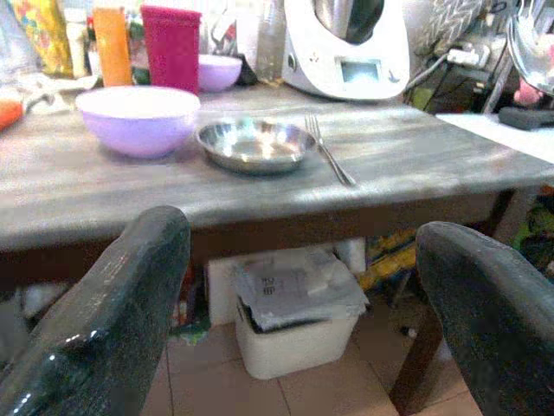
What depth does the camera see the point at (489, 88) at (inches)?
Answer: ~34.2 inches
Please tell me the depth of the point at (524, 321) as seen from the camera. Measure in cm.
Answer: ~6.1 centimetres
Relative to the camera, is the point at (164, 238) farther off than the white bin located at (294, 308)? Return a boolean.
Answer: False
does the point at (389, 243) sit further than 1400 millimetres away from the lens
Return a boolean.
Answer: False
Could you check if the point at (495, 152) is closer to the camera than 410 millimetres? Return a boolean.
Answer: False
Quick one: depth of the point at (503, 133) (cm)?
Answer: ~73.0 centimetres
